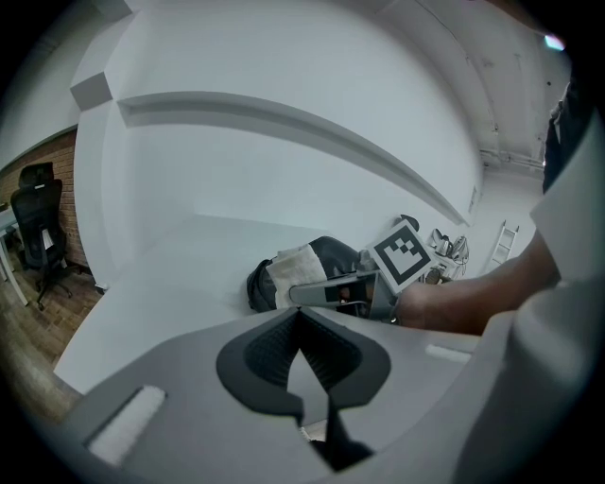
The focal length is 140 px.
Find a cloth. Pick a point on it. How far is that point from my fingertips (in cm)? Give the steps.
Where the fingertips would meet: pixel (311, 306), depth ≈ 11.0 cm
Cloth: pixel (297, 266), depth ≈ 21.0 cm
Ahead = object depth - fingertip depth = 21.0 - 11.0 = 10.0 cm
Right of the fingertips ≈ -1.4 cm
Down from the fingertips ≈ -1.6 cm
Straight-line distance = sqrt(ahead^2 + right^2 + down^2) = sqrt(10.0^2 + (-1.4)^2 + (-1.6)^2) = 10.2 cm
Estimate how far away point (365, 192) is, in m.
1.136
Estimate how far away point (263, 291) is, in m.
0.332
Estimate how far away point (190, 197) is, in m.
0.777
